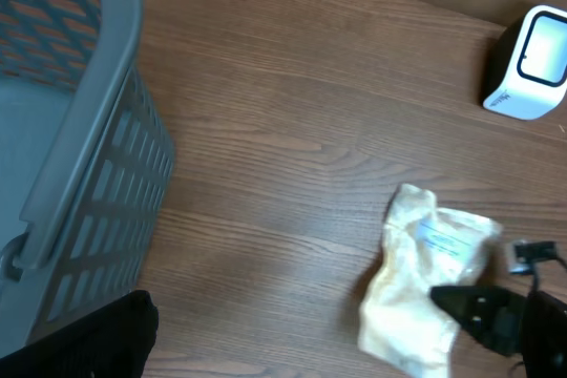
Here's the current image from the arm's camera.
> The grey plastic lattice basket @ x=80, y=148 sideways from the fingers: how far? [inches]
5 in to the left
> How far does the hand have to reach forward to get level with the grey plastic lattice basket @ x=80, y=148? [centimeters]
8 cm
